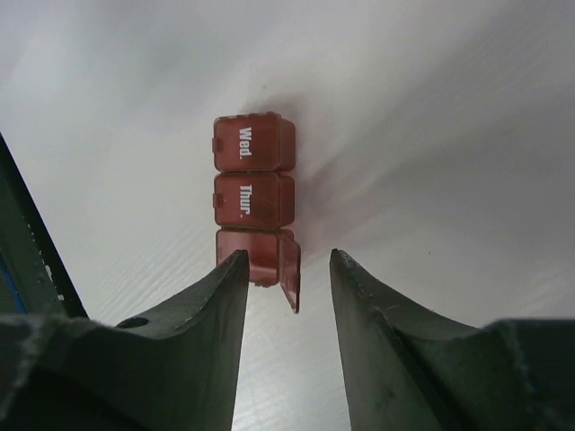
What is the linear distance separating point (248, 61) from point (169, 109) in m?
0.064

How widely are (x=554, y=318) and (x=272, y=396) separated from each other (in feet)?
0.488

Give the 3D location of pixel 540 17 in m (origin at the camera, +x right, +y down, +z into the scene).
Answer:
(0.096, -0.077, 0.134)

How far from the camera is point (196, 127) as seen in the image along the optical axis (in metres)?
0.215

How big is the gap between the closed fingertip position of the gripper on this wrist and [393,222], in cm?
5.4

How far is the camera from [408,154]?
0.526ft

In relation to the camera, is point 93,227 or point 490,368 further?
point 93,227

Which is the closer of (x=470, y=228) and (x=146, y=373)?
(x=146, y=373)

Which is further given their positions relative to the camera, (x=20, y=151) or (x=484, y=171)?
(x=20, y=151)

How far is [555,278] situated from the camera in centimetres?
13.8

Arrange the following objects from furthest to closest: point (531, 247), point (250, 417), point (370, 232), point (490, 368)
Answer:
point (250, 417) > point (370, 232) > point (531, 247) > point (490, 368)

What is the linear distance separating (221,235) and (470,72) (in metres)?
0.139

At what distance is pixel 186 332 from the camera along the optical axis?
0.218 feet

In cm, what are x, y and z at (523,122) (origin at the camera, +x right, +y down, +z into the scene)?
(9.3, -3.8, 13.9)

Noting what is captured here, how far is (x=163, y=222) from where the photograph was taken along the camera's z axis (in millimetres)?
234

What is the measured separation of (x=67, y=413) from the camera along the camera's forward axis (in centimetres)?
3.6

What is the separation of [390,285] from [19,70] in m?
0.350

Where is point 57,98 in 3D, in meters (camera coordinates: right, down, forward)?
(-0.188, -0.096, 0.278)

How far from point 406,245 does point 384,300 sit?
0.079 metres

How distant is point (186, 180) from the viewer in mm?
222

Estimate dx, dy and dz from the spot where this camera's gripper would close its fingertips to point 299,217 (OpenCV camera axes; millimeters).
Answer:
(6, -17, 38)

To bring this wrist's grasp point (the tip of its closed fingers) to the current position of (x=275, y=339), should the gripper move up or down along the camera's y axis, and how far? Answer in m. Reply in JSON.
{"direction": "down", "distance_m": 0.053}

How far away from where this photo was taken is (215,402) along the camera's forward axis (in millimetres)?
83

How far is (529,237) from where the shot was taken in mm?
141

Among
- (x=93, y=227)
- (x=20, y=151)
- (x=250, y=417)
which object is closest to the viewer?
(x=250, y=417)

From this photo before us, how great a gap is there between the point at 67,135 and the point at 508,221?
0.305 m

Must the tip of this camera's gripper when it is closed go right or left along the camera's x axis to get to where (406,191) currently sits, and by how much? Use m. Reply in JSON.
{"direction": "right", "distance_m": 0.054}
